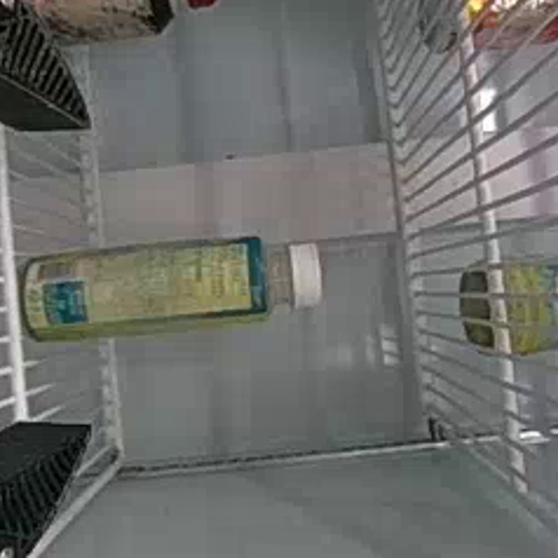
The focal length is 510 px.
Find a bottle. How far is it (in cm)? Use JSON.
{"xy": [186, 284], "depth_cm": 29.1}
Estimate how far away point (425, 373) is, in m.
0.454
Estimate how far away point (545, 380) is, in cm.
47.2
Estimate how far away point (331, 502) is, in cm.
34.6
